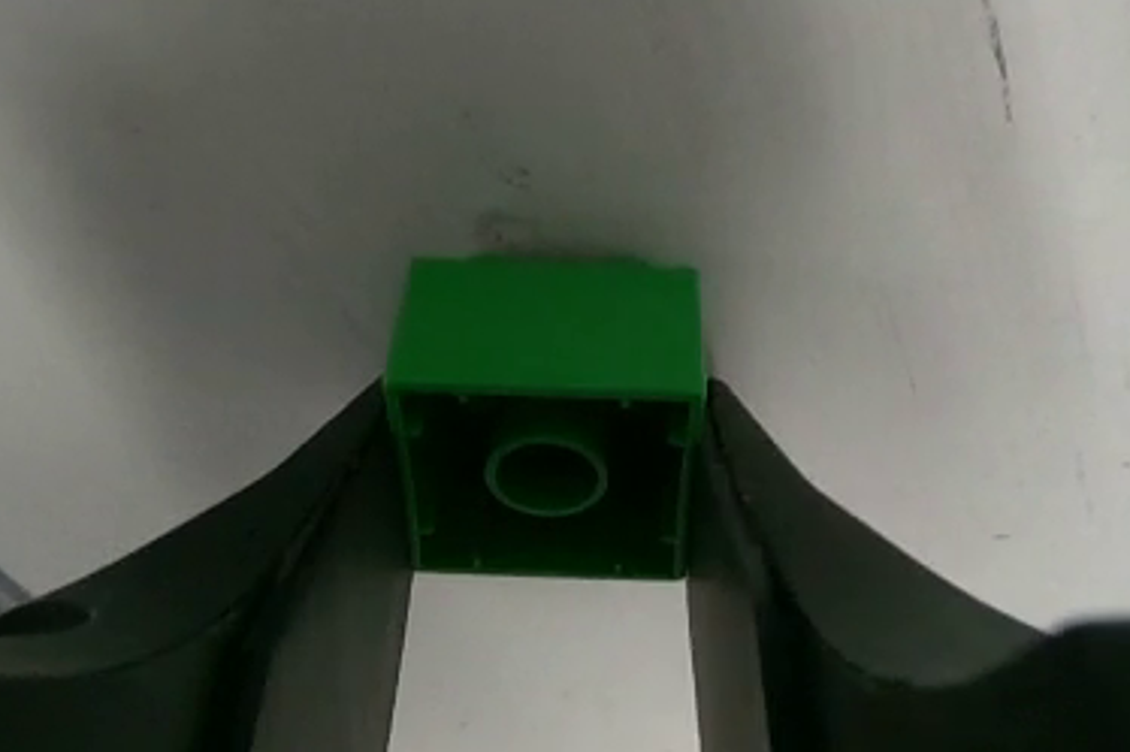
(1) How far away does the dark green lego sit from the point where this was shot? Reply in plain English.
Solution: Roughly 0.119 m.
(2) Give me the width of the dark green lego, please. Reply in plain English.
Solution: It's about 0.032 m across.
